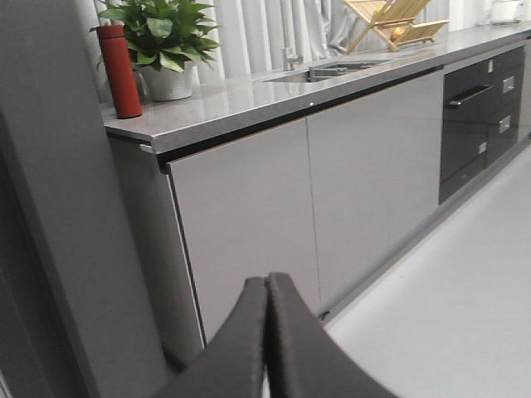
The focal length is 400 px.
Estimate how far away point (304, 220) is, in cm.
130.9
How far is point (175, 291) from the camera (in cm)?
109.3
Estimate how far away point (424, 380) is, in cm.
115.0
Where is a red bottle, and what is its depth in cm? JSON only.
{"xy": [119, 70], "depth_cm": 107.3}
